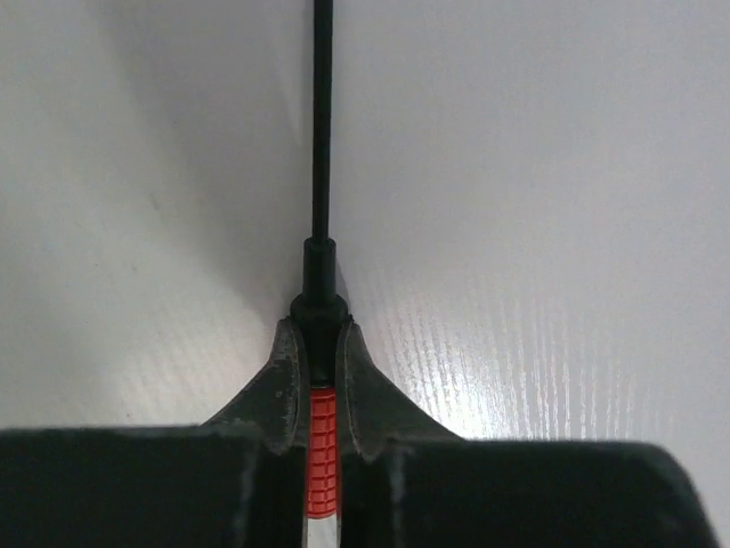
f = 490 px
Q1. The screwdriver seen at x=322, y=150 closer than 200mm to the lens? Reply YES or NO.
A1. YES.

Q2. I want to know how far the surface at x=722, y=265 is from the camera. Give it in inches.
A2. 6.2

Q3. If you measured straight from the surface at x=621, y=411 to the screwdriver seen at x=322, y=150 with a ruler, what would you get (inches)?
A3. 5.8

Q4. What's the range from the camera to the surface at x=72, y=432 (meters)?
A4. 0.033

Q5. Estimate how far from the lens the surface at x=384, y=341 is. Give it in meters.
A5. 0.158

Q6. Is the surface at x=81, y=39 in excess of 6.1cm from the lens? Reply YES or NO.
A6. YES.

